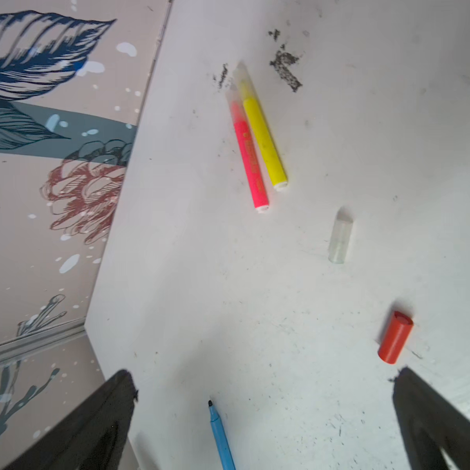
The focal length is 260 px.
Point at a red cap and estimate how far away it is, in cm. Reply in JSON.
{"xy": [400, 328], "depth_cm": 21.3}
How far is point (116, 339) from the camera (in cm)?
62.7
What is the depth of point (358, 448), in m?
0.264
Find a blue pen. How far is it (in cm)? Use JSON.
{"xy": [225, 454], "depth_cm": 39.0}
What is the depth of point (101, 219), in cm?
59.7
